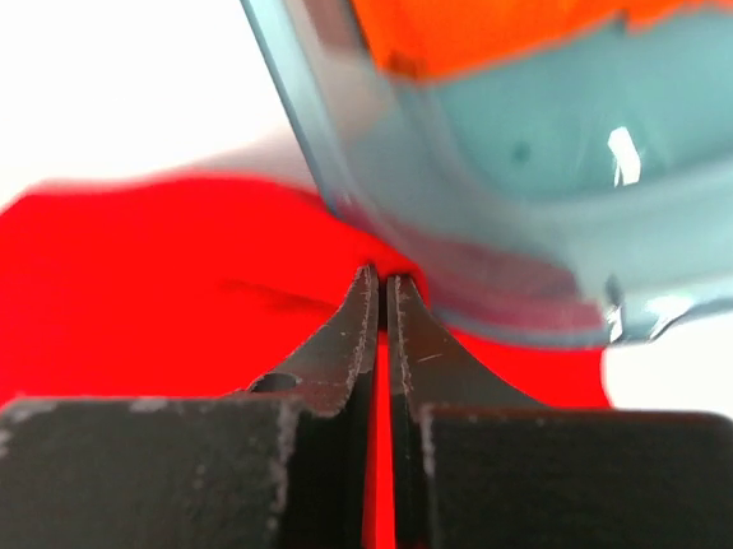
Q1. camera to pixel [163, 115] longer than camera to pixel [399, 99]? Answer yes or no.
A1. yes

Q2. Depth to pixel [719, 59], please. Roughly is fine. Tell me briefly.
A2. Close to 7 in.

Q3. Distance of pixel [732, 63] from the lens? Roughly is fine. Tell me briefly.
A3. Roughly 7 in from the viewpoint.

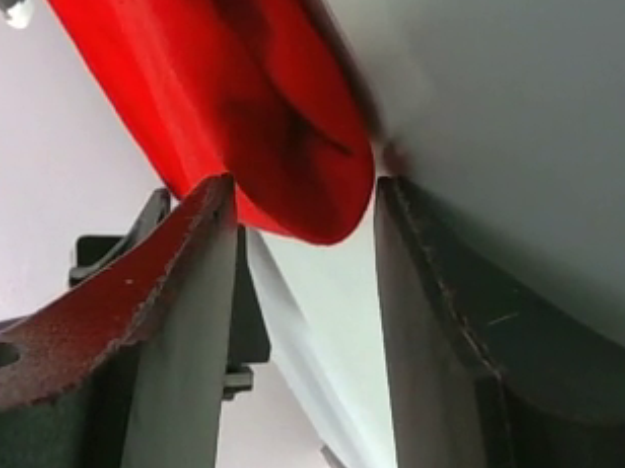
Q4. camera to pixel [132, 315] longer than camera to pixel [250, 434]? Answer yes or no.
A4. no

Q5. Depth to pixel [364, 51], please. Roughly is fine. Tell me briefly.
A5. Close to 5 in.

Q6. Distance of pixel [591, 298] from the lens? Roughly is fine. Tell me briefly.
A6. Roughly 4 in from the viewpoint.

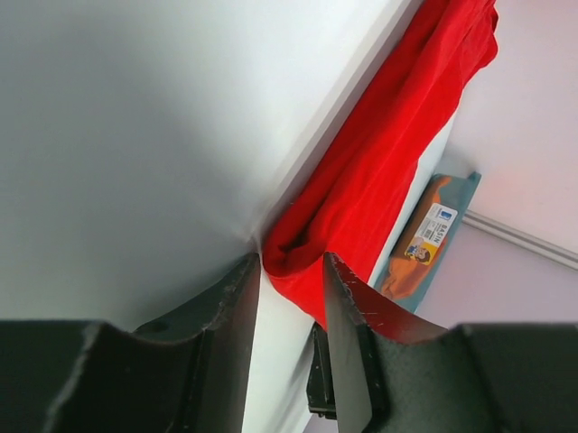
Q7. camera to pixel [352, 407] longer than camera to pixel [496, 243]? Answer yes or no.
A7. no

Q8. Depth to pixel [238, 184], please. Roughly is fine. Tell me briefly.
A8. Close to 5 in.

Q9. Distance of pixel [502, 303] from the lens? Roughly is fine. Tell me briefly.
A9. Roughly 32 in from the viewpoint.

